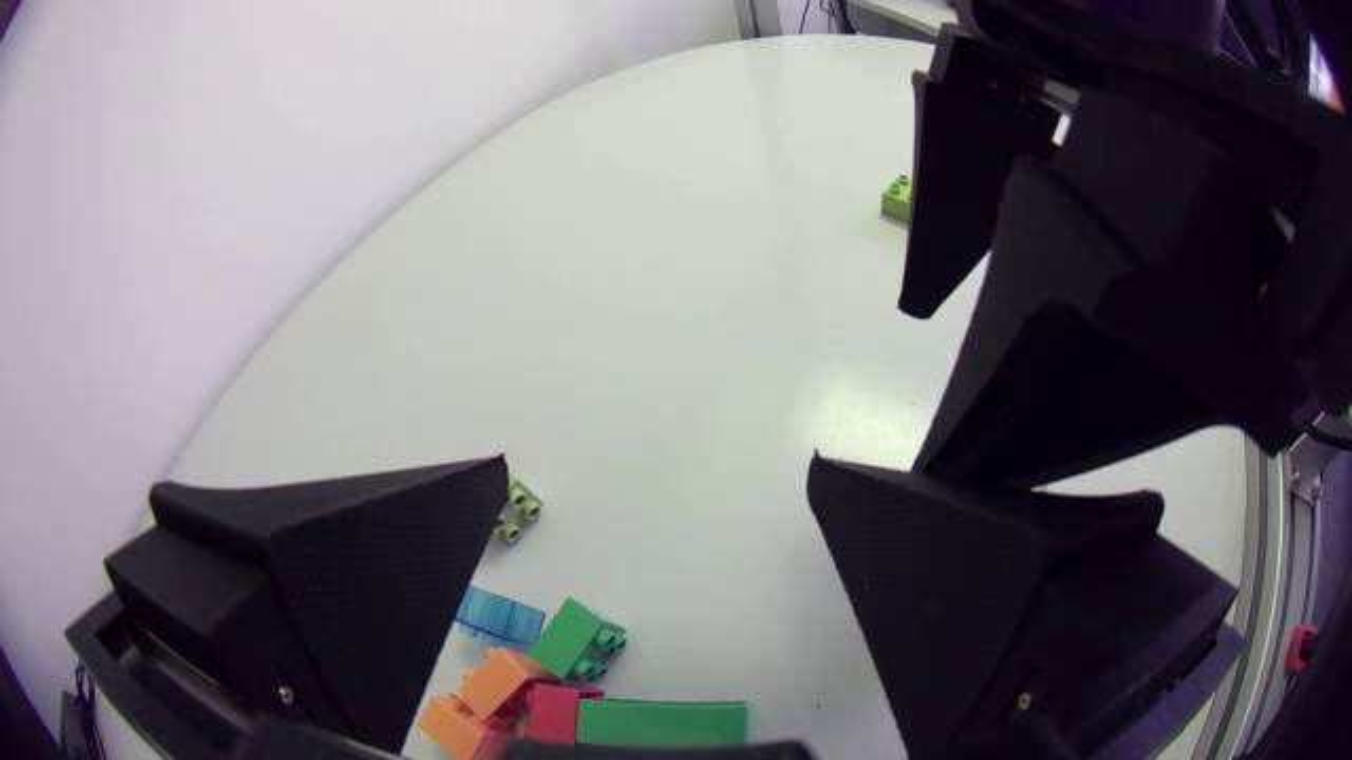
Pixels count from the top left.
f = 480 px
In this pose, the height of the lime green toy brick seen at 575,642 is 31 millimeters.
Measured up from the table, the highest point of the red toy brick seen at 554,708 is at 31 millimeters.
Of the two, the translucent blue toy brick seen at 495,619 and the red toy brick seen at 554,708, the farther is the translucent blue toy brick.
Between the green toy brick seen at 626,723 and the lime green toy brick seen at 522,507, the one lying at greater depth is the lime green toy brick.
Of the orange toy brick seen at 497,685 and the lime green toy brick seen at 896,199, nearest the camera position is the orange toy brick.
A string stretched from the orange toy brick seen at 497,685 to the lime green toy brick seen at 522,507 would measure 92 millimeters.
